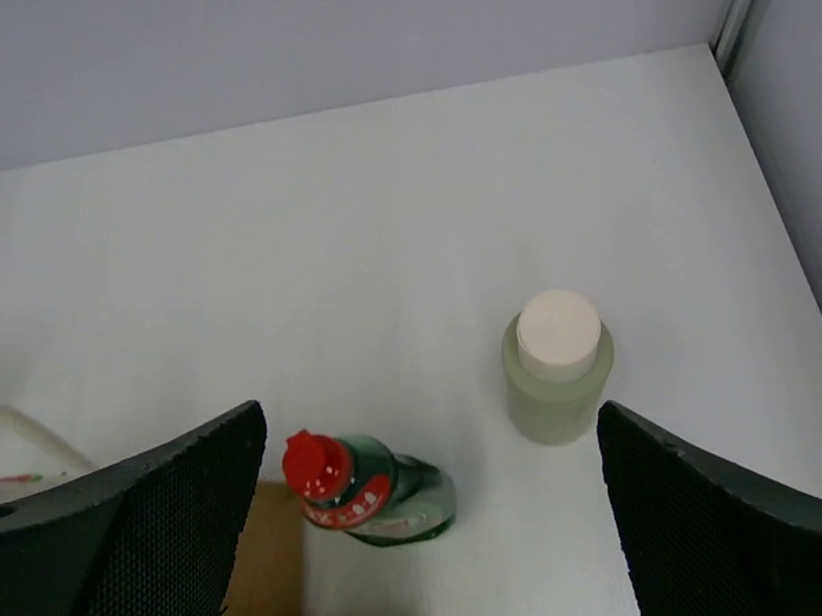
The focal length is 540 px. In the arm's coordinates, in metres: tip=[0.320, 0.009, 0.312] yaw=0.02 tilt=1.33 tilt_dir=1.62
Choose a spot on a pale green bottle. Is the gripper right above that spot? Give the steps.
Pale green bottle: at (558, 350)
Where the gripper would land: (491, 530)
Offset right in the picture ~ 0.050 m
Offset up in the picture ~ 0.078 m
Picture right, in the arm's axes = (cos(yaw), sin(yaw)) = (cos(0.02), sin(0.02)) = (1.000, 0.020)
Picture up, in the arm's axes = (-sin(yaw), cos(yaw)) = (-0.020, 1.000)
Move = offset right * picture right + offset up * picture up = 0.050 * (1.000, 0.020) + 0.078 * (-0.020, 1.000) = (0.048, 0.079) m
Goal = tip + move = (0.320, 0.009) + (0.048, 0.079) = (0.368, 0.088) m
Distance to move = sqrt(0.048**2 + 0.079**2) = 0.092 m
Lined up (within 0.02 m)? 0.092 >= 0.02, so no
